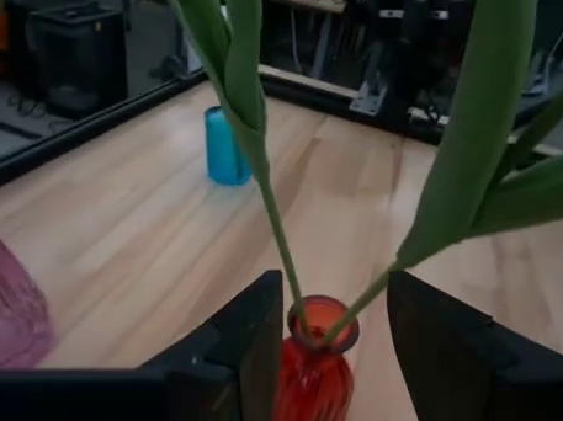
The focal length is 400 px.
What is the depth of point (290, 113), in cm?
71.1
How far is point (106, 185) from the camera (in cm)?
44.3
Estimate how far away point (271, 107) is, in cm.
71.7
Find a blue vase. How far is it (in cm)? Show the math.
Position in the image: (227, 164)
Opposite edges: (209, 110), (233, 184)
Apparent size = √((233 - 209)² + (184 - 110)²) = 78 px
True size ≈ 9.1 cm
Distance = focal length · true size / apparent size = 400 · 9.1 / 78 = 46.7 cm
